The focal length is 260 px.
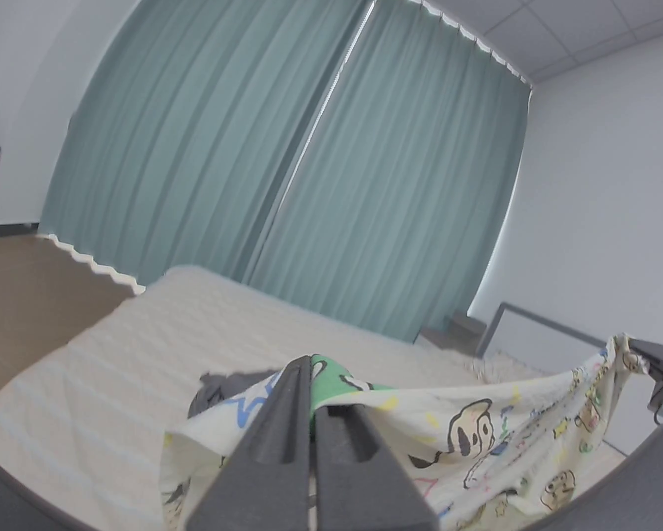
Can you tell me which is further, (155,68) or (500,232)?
(500,232)

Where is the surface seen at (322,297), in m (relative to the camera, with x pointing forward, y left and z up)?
(1.691, 0.056, -0.208)

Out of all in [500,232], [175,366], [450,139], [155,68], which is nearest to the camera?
[175,366]

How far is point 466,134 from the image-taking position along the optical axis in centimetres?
169.6

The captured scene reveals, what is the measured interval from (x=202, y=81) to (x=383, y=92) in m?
1.21

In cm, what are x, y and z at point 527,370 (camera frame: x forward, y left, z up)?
(126.5, -114.3, -64.1)

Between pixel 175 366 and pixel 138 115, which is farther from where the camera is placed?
pixel 138 115

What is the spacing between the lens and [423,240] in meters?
1.78

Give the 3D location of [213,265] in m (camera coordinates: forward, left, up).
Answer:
(1.500, 0.731, -0.009)

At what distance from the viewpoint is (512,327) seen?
1.55 meters

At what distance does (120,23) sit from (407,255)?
8.739 ft

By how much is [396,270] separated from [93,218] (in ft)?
6.92

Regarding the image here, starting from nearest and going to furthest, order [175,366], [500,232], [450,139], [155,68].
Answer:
[175,366] → [155,68] → [450,139] → [500,232]

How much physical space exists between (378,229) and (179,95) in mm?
1576

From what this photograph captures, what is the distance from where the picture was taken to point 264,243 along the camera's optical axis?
1510 millimetres

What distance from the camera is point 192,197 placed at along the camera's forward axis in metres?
1.40

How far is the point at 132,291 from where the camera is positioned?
138.3 cm

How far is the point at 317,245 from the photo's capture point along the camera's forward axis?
161.4 cm

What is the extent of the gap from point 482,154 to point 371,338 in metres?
1.63

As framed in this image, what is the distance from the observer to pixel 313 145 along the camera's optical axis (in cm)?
147.1

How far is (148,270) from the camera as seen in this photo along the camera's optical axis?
1.43 metres

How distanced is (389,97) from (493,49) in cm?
130.9

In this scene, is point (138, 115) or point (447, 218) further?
point (447, 218)
